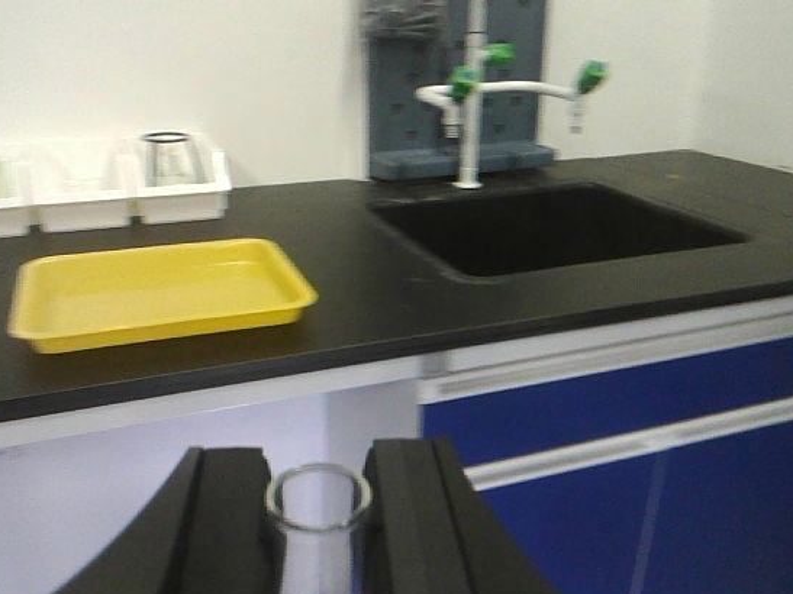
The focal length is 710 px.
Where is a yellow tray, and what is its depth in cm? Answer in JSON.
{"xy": [132, 296], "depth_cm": 93.9}
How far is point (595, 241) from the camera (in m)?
1.480
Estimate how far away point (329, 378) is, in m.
0.818
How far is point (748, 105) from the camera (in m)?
1.625
